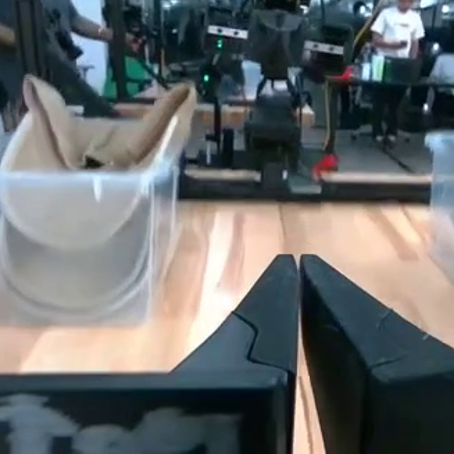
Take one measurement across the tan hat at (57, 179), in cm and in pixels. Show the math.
Real span ≈ 14.3 cm
Endpoints: (2, 163), (154, 208)
Span in the image = √((154 − 2)² + (208 − 163)²) = 159 px
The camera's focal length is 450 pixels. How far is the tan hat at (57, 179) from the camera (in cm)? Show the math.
Depth = focal length × real span ÷ span in the image = 450 × 14.3 ÷ 159 = 40.5 cm
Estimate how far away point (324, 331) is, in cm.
8.1
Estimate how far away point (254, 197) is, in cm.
74.6
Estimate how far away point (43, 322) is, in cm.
41.5
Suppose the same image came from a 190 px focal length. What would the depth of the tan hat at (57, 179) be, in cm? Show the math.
Depth = focal length × real span ÷ span in the image = 190 × 14.3 ÷ 159 = 17.1 cm
